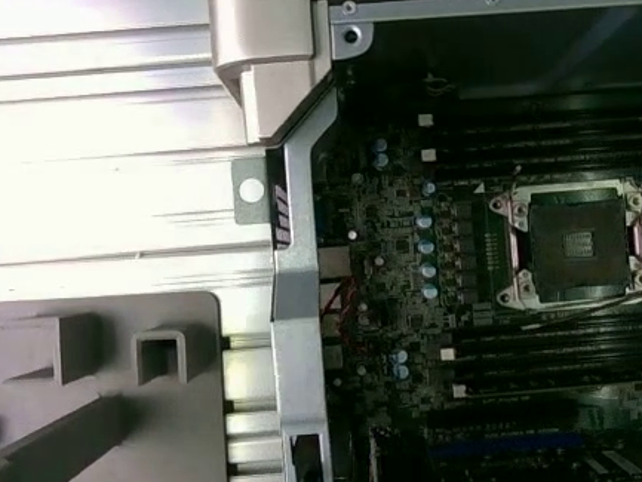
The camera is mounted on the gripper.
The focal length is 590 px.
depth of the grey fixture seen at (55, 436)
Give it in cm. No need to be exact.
~29 cm

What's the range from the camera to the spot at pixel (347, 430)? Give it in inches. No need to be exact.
~13 in

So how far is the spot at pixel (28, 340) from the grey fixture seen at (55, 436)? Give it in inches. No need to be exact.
~4 in

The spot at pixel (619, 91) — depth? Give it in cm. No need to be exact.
~34 cm

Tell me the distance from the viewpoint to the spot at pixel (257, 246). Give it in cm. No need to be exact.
~37 cm

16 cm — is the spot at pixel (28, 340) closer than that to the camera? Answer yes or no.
No

